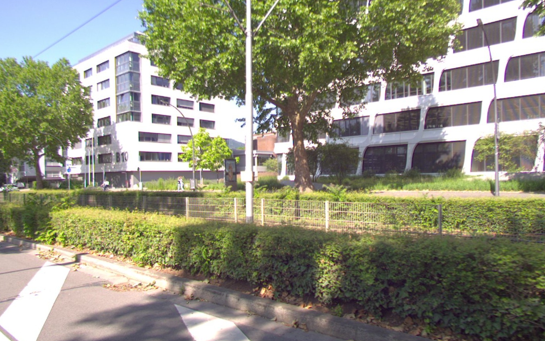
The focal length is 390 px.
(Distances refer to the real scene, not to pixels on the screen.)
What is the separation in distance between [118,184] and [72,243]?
64217 mm

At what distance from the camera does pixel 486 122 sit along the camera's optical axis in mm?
36214

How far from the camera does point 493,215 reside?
9.48m

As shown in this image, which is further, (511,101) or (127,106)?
(127,106)

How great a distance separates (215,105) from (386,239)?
72.8m

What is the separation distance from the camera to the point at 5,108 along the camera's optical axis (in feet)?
178

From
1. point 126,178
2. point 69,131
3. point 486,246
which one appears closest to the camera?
point 486,246

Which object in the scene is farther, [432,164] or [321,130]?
[432,164]

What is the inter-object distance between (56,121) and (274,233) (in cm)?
5586

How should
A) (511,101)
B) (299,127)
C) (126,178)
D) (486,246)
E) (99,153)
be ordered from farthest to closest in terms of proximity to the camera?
(99,153) > (126,178) > (511,101) > (299,127) > (486,246)

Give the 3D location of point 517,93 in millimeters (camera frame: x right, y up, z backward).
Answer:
(21914, 6686, -34386)

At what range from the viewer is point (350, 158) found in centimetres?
3164

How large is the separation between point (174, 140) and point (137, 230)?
66624 millimetres

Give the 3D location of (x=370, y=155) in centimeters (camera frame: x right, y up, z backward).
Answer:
(1149, 169, -4501)

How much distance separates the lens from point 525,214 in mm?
9027

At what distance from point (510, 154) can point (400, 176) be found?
47.2 feet

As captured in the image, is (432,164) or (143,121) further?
(143,121)

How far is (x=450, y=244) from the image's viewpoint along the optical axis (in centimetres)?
755

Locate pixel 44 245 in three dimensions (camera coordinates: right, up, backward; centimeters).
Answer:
(-551, -176, -931)

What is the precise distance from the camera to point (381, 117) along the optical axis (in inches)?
1701

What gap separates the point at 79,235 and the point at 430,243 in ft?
24.3

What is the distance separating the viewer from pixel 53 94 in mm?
56738

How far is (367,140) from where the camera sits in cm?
4404
